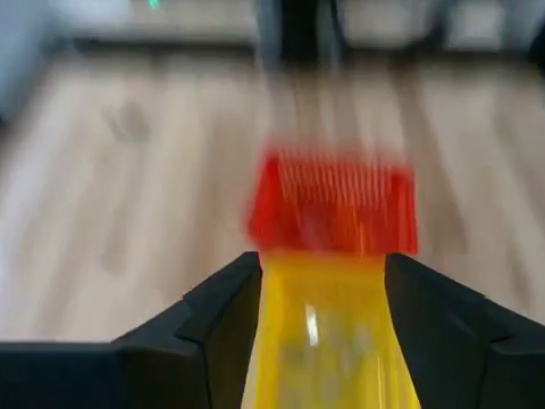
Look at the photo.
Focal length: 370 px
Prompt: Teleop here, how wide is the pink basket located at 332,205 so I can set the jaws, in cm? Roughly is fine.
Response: 10 centimeters.

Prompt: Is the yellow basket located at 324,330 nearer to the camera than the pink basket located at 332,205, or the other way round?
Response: The yellow basket.

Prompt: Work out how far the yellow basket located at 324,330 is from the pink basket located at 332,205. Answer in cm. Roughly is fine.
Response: 13 centimeters.

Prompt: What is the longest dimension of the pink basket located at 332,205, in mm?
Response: 154 millimeters.

